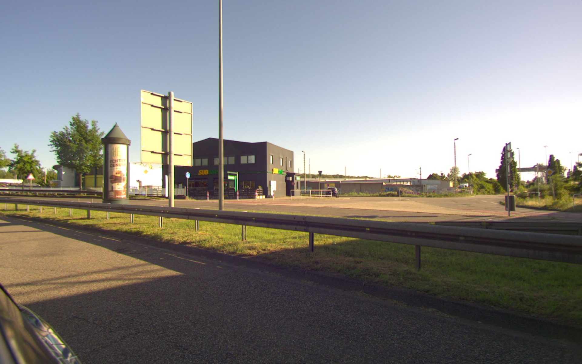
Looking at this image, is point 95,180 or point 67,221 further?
point 95,180

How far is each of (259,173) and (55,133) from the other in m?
25.4

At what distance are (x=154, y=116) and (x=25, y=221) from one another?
8579mm

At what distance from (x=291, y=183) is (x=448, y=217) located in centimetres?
3350

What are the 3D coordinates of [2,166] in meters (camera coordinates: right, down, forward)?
(-28.33, -1.42, 30.15)

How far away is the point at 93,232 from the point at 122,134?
1141 centimetres

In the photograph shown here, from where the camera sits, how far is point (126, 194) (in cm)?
1987

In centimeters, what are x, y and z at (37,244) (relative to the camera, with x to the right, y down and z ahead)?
(-698, 174, 847)

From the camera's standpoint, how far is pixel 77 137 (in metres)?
36.7

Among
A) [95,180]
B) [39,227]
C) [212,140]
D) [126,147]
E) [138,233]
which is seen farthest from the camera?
[95,180]

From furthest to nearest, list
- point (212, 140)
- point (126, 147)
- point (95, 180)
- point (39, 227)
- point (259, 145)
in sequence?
point (95, 180)
point (212, 140)
point (259, 145)
point (126, 147)
point (39, 227)

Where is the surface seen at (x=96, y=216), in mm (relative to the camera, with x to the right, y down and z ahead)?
(-9081, 1647, 14468)

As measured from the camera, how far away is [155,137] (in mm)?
13132

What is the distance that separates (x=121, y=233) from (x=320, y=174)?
92.4 ft

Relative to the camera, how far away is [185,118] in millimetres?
14466

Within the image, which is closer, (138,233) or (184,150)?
(138,233)

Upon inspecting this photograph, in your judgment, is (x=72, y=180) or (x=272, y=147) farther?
(x=72, y=180)

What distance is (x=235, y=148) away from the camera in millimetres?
41969

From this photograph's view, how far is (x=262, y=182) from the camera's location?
40.2m

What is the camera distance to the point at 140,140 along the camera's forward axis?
41.6 feet

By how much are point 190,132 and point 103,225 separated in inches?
224

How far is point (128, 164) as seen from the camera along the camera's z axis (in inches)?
790

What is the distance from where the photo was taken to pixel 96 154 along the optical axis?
3835 centimetres
